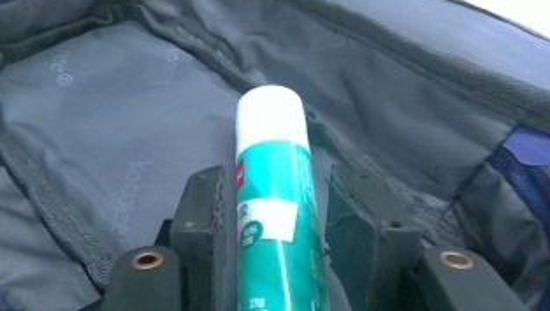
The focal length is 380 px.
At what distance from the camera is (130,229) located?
127mm

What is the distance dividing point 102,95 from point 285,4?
0.09m

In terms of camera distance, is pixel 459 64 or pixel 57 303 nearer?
pixel 57 303

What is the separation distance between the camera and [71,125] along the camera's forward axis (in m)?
0.15

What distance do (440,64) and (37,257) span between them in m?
0.14

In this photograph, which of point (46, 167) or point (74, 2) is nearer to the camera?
point (46, 167)

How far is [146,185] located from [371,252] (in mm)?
94

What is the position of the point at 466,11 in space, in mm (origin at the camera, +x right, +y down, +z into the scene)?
(90, -68, 191)

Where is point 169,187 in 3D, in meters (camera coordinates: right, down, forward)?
(-0.039, 0.012, 0.139)

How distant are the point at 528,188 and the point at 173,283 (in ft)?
0.36

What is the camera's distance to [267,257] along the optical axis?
8.4 cm

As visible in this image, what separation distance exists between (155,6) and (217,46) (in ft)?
0.13

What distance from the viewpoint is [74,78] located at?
0.536 ft

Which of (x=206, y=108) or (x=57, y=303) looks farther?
(x=206, y=108)

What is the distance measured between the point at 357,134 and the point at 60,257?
11.6cm

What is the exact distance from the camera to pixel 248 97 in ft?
0.42

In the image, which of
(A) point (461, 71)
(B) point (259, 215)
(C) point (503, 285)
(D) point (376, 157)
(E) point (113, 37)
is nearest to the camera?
(C) point (503, 285)

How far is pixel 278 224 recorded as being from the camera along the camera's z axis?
8.9 cm

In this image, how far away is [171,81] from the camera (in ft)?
0.56

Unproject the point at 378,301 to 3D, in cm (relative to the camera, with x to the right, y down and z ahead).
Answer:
(2.0, 2.8, 7.4)

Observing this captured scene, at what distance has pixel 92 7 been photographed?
0.575 feet

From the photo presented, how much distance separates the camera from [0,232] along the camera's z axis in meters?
0.10

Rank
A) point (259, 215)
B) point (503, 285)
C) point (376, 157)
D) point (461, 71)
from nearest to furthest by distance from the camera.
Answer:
1. point (503, 285)
2. point (259, 215)
3. point (461, 71)
4. point (376, 157)
